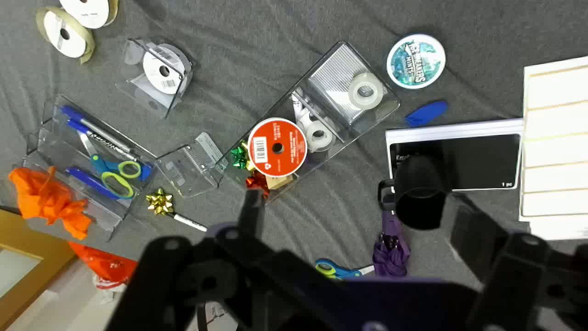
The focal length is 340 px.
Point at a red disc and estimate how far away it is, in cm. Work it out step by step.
Location: (276, 143)
Edge pixels: (248, 147), (307, 147)
Size in pixels = 307 - 248 = 59 px
Real size ≈ 9.9 cm
Depth = focal length * real size / size in pixels = 340 * 9.9 / 59 = 57.1 cm
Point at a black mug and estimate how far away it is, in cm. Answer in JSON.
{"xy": [419, 183], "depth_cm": 48.6}
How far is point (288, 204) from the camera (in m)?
0.730
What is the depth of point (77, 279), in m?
1.354
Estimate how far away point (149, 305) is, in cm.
8.3
